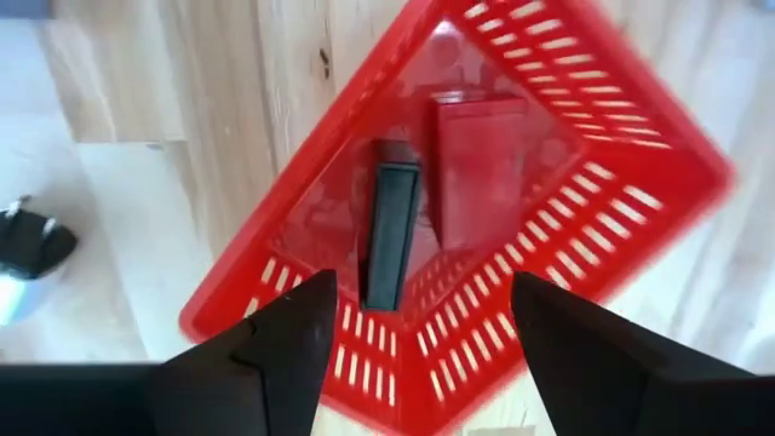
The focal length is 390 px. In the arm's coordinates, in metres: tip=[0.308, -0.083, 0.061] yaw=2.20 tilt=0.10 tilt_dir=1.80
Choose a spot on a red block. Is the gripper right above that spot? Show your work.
Red block: at (477, 170)
Spot straight below the gripper: (408, 232)
Offset right in the image ≈ 0.030 m
Offset up in the image ≈ 0.018 m
Image right, in the arm's axes = (cos(yaw), sin(yaw)) = (cos(2.20), sin(2.20)) = (-0.589, 0.808)
Image up, in the arm's axes = (-sin(yaw), cos(yaw)) = (-0.808, -0.589)
Move = offset right × image right + offset up × image up = 0.030 × (-0.589, 0.808) + 0.018 × (-0.808, -0.589) = (-0.032, 0.014) m
New position = tip + move = (0.308, -0.083) + (-0.032, 0.014) = (0.276, -0.069) m
Length of the move = √((-0.032)² + 0.014²) = 0.035 m
Lined up (within 0.02 m)? 0.035 ≥ 0.02, so no
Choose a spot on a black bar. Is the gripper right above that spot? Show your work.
Black bar: at (390, 236)
Spot straight below the gripper: (408, 232)
Offset right in the image ≈ -0.006 m
Offset up in the image ≈ -0.002 m
Image right, in the arm's axes = (cos(yaw), sin(yaw)) = (cos(2.20), sin(2.20)) = (-0.589, 0.808)
Image up, in the arm's axes = (-sin(yaw), cos(yaw)) = (-0.808, -0.589)
Move = offset right × image right + offset up × image up = -0.006 × (-0.589, 0.808) + (-0.002) × (-0.808, -0.589) = (0.005, -0.004) m
New position = tip + move = (0.308, -0.083) + (0.005, -0.004) = (0.313, -0.087) m
Length of the move = √(0.005² + (-0.004)²) = 0.006 m
Lined up (within 0.02 m)? 0.006 < 0.02, so yes
